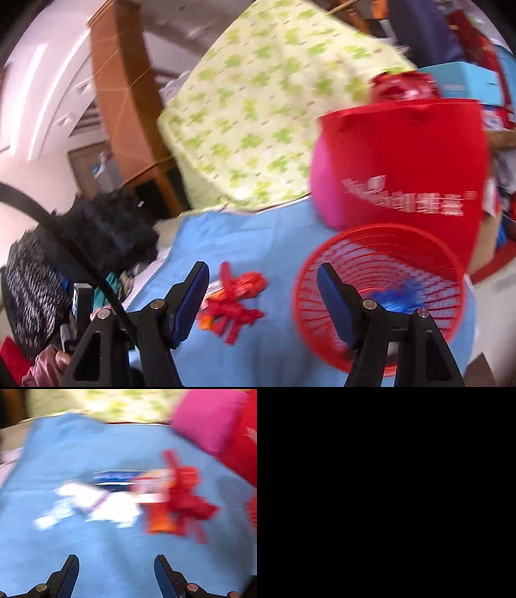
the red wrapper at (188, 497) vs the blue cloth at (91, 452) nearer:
The red wrapper.
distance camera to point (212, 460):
53 centimetres.
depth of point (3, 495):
33 centimetres.
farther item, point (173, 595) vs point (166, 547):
Point (166, 547).
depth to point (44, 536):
25 centimetres.
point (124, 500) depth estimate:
27 centimetres.
